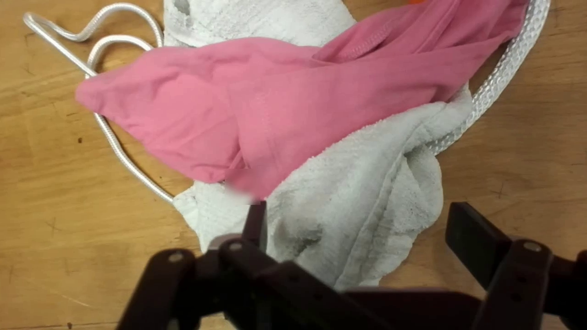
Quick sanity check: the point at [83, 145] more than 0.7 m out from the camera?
no
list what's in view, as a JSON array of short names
["pink cloth", "white cloth", "white wire or cord loop", "white mesh-textured strap or edge", "small orange item at top edge", "wooden surface", "black gripper"]
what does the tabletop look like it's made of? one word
Wood
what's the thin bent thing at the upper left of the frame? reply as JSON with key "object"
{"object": "white wire or cord loop"}
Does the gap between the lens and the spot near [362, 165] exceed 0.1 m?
yes
